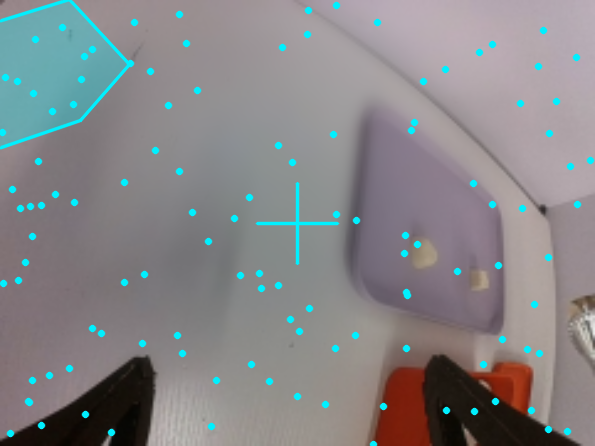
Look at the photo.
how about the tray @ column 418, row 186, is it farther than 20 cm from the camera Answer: Yep
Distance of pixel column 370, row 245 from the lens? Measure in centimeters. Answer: Looks like 28.1 cm.
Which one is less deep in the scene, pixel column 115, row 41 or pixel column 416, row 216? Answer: Pixel column 115, row 41.
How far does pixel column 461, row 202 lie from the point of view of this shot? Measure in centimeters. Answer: 39.5 cm, roughly.
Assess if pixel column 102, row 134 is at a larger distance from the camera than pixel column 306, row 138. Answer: Nope
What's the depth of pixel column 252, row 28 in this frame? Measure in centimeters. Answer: Close to 28.4 cm.
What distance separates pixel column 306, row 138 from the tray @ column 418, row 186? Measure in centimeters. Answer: Around 15.5 cm, point to point.
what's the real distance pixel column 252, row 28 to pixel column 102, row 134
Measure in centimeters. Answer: It comes to 19.1 cm.
